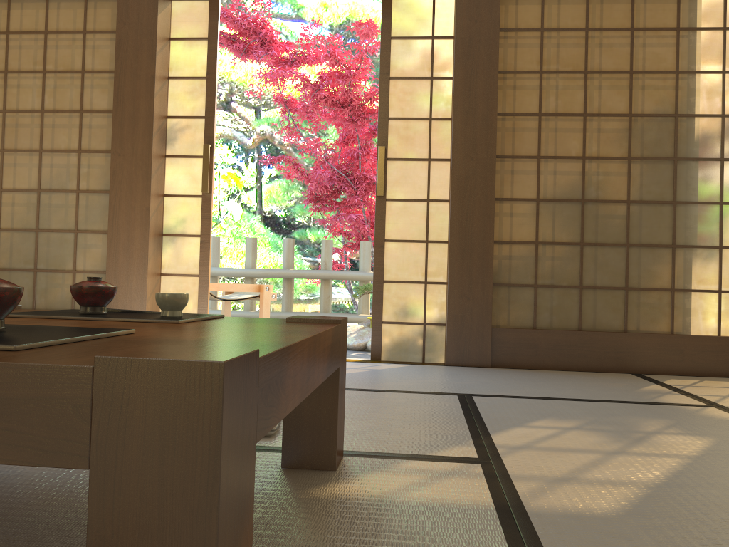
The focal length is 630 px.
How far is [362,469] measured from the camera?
1.48 metres

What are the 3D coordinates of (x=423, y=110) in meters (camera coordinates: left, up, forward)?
(-0.36, 1.00, 3.86)

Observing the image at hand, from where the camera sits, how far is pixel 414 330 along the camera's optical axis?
151 inches

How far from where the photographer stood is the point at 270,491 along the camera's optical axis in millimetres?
1297

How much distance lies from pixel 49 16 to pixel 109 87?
0.61 metres

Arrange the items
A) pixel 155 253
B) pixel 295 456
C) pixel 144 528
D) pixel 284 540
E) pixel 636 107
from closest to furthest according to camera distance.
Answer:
1. pixel 144 528
2. pixel 284 540
3. pixel 295 456
4. pixel 636 107
5. pixel 155 253

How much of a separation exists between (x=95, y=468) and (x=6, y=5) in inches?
173

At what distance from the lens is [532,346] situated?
3.61 m

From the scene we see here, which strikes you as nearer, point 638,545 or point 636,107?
point 638,545

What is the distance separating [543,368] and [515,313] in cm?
35

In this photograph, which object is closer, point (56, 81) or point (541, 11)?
point (541, 11)

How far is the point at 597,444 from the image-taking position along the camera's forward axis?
181cm

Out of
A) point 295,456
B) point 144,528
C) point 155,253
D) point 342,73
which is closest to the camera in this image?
point 144,528

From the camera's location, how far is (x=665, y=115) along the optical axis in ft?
11.9

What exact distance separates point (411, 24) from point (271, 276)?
3248mm

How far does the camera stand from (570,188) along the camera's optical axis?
3.66 meters

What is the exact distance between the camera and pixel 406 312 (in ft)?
12.6

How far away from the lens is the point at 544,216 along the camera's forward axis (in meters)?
3.67

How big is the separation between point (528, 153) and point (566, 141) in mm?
226

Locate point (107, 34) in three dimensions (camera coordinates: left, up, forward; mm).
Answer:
(1607, 1492, 3943)

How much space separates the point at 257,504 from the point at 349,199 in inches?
239

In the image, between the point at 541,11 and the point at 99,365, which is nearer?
the point at 99,365

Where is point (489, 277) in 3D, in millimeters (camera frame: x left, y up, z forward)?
(-712, -22, 3598)
